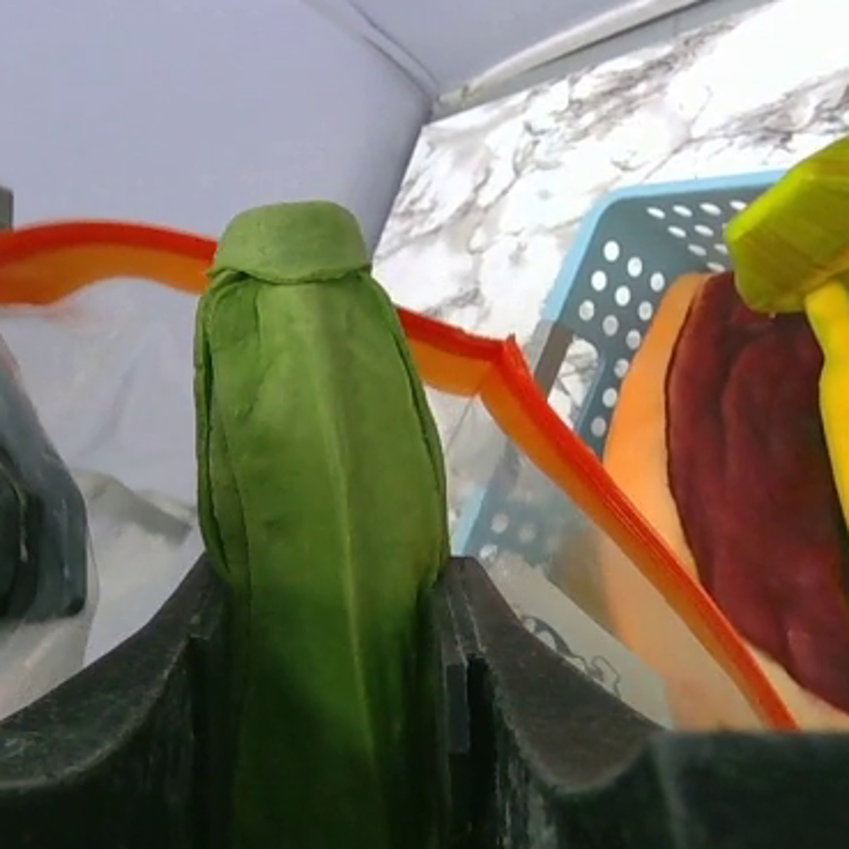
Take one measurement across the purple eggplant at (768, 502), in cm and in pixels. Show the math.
Physical size ≈ 5.0 cm
Endpoints: (680, 519), (834, 491)
Size in pixels = √((834 - 680)² + (519 - 491)²) = 157 px
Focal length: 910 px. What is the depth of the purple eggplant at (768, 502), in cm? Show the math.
Distance = focal length × physical size / size in pixels = 910 × 5.0 / 157 = 29.0 cm
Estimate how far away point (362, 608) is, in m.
0.119
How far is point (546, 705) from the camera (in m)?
0.084
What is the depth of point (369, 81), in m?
0.762
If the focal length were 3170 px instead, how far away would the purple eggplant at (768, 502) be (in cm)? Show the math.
Distance = focal length × physical size / size in pixels = 3170 × 5.0 / 157 = 101.0 cm
